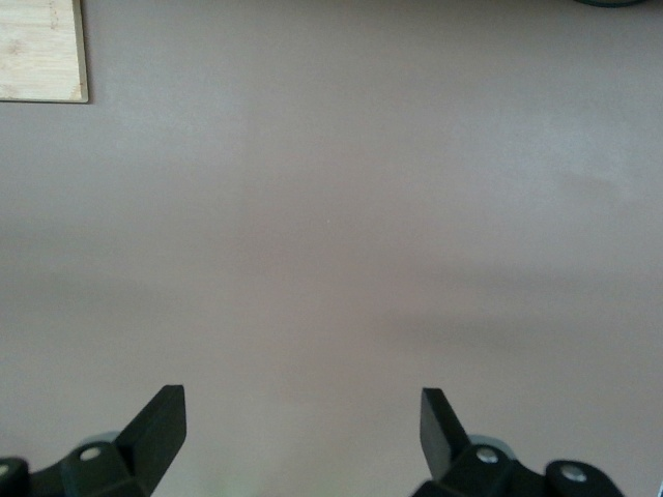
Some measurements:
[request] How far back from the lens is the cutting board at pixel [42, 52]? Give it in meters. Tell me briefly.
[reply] Approximately 0.535 metres.
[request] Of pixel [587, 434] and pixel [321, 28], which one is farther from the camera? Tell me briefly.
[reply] Looks like pixel [587, 434].
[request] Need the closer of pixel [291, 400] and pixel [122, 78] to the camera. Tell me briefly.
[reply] Pixel [122, 78].
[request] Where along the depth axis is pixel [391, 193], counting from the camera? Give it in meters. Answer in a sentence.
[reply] It's roughly 0.586 metres from the lens.
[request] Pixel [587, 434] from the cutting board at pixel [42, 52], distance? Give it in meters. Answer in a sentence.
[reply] I get 1.012 metres.
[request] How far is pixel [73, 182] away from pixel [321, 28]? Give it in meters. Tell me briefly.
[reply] Best guess: 0.418 metres.
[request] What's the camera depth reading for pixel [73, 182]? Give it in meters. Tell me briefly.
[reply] Roughly 0.579 metres.
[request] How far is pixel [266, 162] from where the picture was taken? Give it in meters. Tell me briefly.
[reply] Depth: 0.576 metres.
